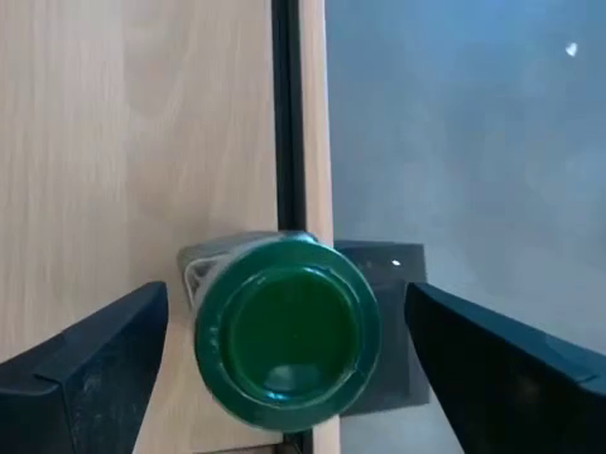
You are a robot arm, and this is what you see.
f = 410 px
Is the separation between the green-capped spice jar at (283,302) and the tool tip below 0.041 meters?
yep

